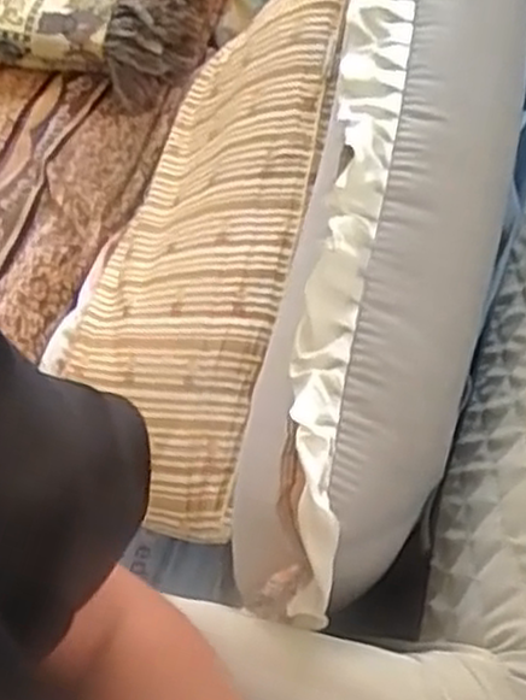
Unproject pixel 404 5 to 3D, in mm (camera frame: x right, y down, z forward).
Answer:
(95, -232, 651)

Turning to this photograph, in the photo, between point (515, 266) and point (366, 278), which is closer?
point (366, 278)

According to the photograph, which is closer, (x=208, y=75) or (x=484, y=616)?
(x=484, y=616)

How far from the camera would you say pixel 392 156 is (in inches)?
23.44

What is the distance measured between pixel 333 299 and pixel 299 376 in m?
0.051

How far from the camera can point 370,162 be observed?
579 mm

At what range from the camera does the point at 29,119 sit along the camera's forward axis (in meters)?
1.252

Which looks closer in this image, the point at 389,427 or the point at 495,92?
the point at 389,427

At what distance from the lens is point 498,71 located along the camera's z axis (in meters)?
0.615

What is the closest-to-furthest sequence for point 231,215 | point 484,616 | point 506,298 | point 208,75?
point 484,616 → point 506,298 → point 231,215 → point 208,75

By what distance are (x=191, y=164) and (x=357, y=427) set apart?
2.126 feet

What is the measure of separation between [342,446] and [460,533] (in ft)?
0.481

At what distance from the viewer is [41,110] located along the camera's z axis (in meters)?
1.261

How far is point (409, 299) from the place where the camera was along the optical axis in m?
0.561

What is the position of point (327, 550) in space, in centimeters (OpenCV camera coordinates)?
(3.5, 10.9, 47.8)

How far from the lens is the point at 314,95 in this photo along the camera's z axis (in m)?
1.012

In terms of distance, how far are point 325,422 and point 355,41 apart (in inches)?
11.02

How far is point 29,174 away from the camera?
1.194 meters

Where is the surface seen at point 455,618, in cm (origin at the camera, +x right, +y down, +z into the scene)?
(12.4, 17.4, 56.9)

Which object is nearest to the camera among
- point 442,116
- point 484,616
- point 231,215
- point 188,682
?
point 188,682

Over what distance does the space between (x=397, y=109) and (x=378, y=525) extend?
0.893 feet

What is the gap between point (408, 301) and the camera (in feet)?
1.838

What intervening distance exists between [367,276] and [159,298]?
0.452m
